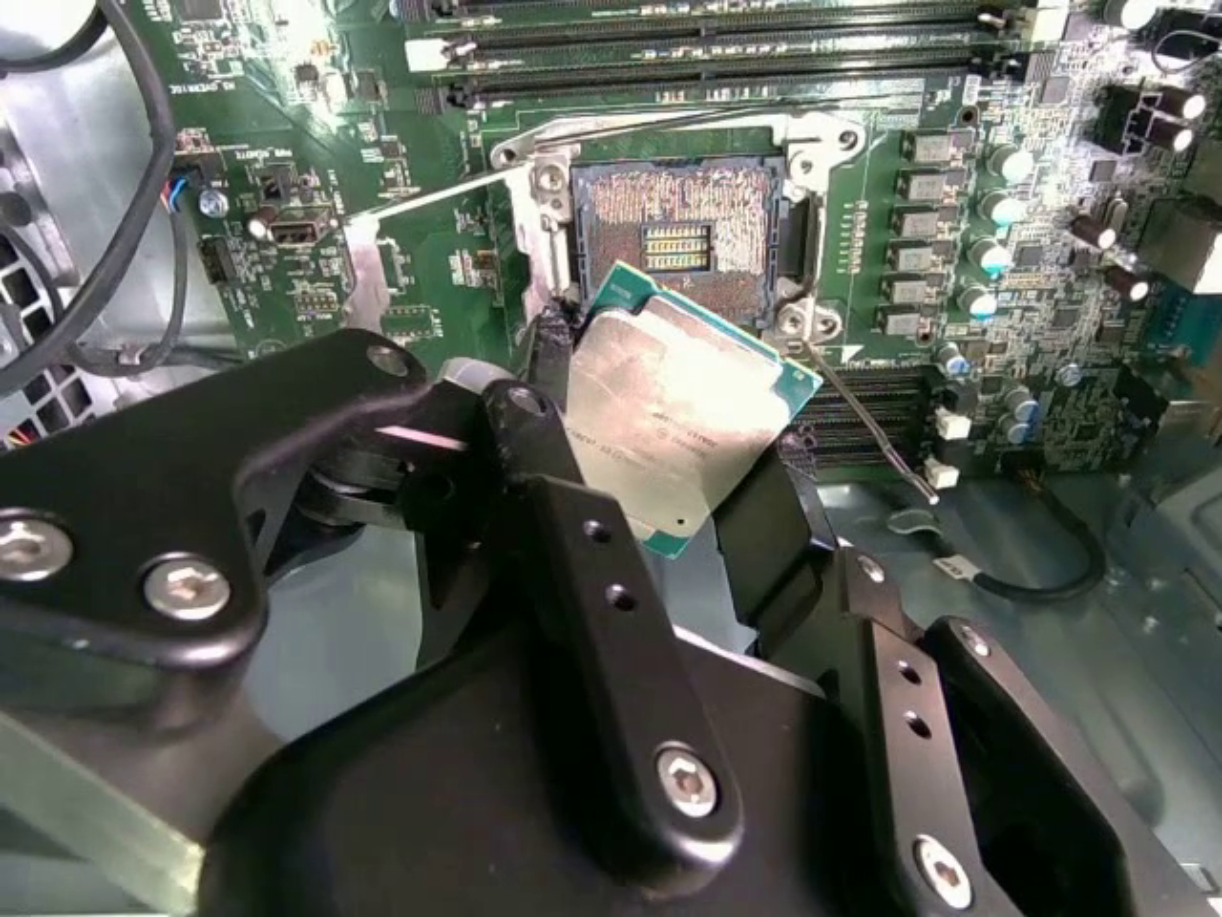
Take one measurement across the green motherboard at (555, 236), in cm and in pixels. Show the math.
Real span ≈ 27.8 cm
Edges: (201, 236), (1142, 236)
Span in the image = 1142 − 201 = 941 px
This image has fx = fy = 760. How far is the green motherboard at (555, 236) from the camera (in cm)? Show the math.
Distance from the camera = focal length × real span / span in the image = 760 × 27.8 / 941 = 22.5 cm
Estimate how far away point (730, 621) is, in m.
0.22
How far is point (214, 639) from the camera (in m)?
0.06
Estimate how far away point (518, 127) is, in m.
0.20
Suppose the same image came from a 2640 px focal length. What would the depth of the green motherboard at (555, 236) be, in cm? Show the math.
Distance from the camera = focal length × real span / span in the image = 2640 × 27.8 / 941 = 78.0 cm
